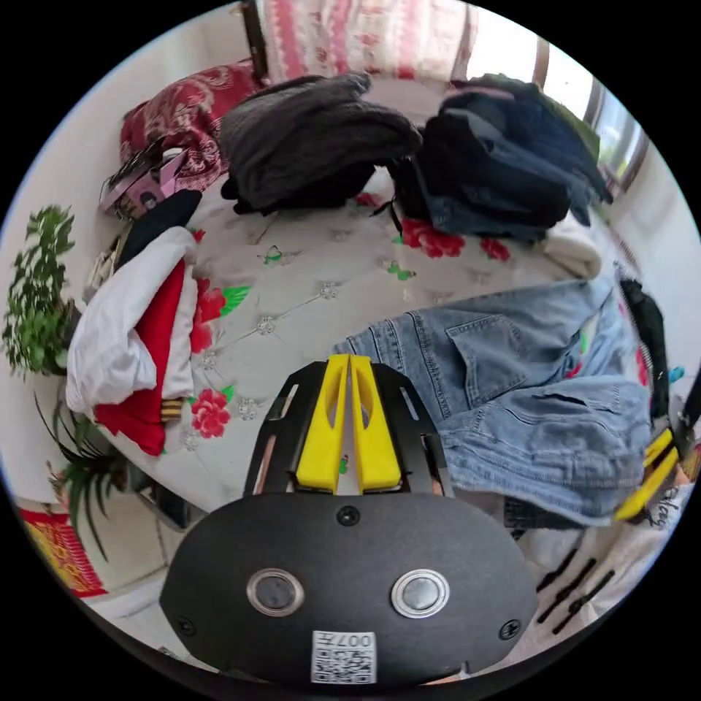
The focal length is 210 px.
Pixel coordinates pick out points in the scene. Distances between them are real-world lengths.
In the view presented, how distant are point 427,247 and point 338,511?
47.4cm

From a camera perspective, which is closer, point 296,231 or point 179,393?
point 179,393

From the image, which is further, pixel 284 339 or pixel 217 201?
pixel 217 201

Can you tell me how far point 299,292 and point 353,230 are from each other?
0.199 meters

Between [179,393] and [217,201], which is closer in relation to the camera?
[179,393]

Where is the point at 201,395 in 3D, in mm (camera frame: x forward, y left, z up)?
(299, 270, -68)

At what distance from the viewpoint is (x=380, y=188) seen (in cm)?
47.0

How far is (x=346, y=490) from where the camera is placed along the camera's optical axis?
0.255m

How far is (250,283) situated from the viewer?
0.367 m

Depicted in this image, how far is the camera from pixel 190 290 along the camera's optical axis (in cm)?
32.0

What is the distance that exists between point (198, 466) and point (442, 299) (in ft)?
1.719

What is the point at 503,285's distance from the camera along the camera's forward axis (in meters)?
0.368

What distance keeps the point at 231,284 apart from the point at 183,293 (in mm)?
101

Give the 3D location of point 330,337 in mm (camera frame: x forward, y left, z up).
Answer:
(330, 39, 31)

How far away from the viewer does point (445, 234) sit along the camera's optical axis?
411 mm

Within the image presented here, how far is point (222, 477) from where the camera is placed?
253mm

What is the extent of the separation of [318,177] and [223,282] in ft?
0.959

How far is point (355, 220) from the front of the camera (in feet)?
1.386

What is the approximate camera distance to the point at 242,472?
25.7cm

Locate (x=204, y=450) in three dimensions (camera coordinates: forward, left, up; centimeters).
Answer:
(26.6, 25.1, -15.6)

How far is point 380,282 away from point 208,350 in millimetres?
344
